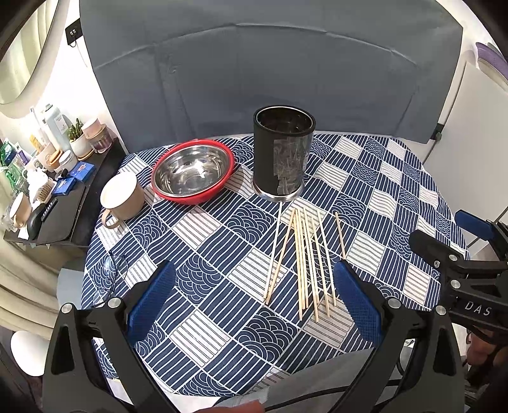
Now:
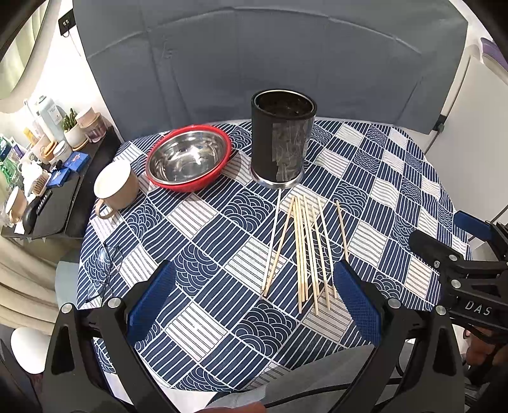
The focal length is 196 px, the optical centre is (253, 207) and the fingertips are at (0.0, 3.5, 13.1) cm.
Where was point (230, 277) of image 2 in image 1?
[234, 286]
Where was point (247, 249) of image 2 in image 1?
[249, 260]
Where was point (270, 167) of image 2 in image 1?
[271, 181]
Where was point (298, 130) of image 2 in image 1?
[298, 146]
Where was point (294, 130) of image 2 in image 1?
[294, 146]
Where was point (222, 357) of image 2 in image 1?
[225, 362]
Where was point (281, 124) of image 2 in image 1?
[282, 140]
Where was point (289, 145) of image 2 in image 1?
[289, 160]
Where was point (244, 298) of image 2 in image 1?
[246, 306]
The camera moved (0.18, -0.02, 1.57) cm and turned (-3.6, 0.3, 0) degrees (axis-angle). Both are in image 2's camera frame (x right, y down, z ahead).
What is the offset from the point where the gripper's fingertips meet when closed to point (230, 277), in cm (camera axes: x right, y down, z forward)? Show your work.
In image 1: (234, 286)
Lens distortion: small
With the camera's turn undone = (234, 286) rotated by (3.6, -0.3, 0) degrees = (233, 272)
Parallax in y = 272 - 277 = -5 px, too small to triangulate
Depth ≈ 29.5 cm
Right of the camera ≈ -3.5 cm
Down from the camera ≈ 11.1 cm
From the fingertips = (right, down, depth) - fingertips = (-3.5, 11.1, 29.5) - (0.0, 3.5, 13.1) = (-3.5, 7.6, 16.4) cm
Is that point where the fingertips would close? no
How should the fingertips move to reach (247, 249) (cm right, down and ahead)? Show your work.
In image 1: (249, 260)
Lens distortion: small
With the camera's turn undone = (249, 260) rotated by (3.6, -0.3, 0) degrees = (248, 247)
Parallax in y = 247 - 249 = -2 px, too small to triangulate
Depth ≈ 31.9 cm
Right of the camera ≈ -0.9 cm
Down from the camera ≈ 7.1 cm
From the fingertips = (right, down, depth) - fingertips = (-0.9, 7.1, 31.9) - (0.0, 3.5, 13.1) = (-0.9, 3.6, 18.8) cm
Is that point where the fingertips would close? no
